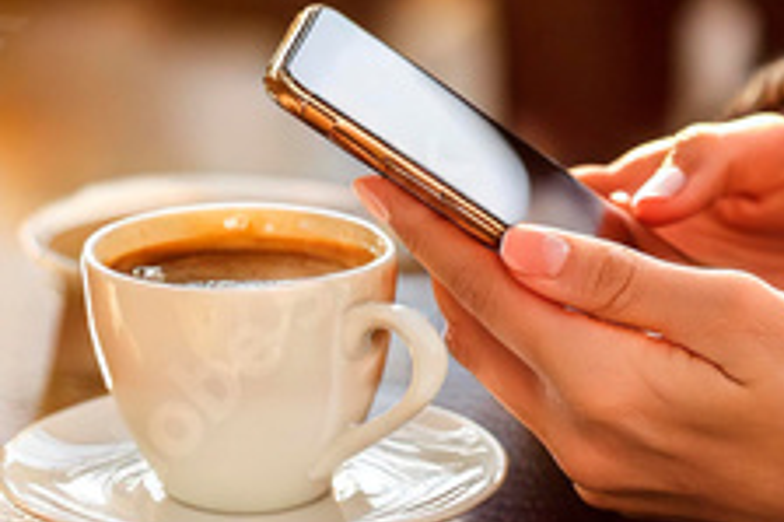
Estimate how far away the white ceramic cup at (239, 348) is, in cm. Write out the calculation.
Edge pixels: (96, 358), (447, 358)
Real span ≈ 9.1 cm
Apparent span = 447 − 96 = 351 px
Focal length ≈ 3650 px
Depth = focal length × real span / apparent span = 3650 × 9.1 / 351 = 94.6 cm
